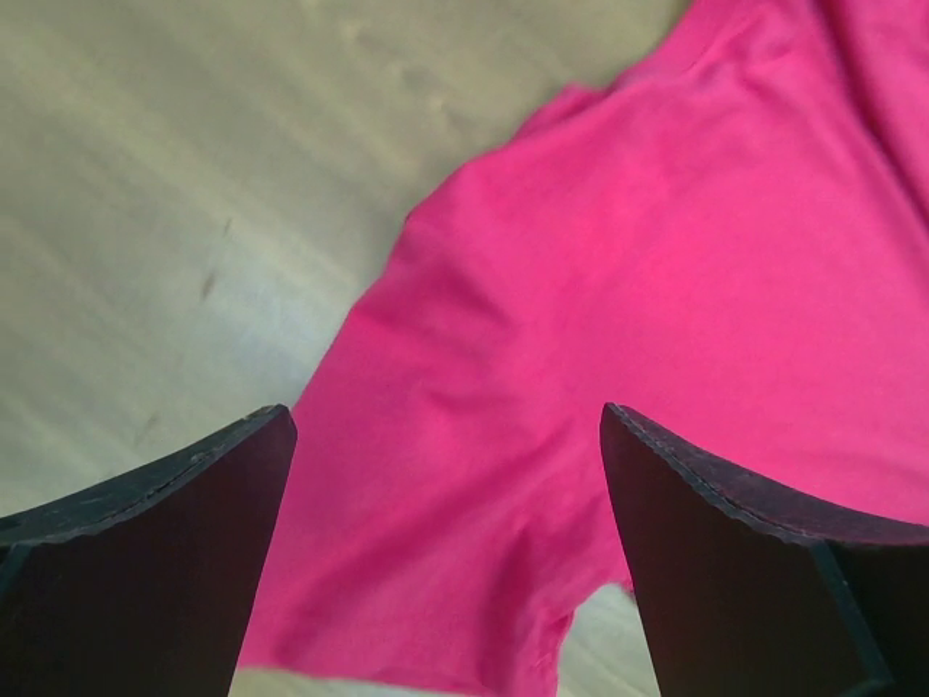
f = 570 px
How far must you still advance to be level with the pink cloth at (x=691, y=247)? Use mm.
140 mm or so.
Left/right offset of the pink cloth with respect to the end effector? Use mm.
119 mm to the right to line up with the pink cloth.
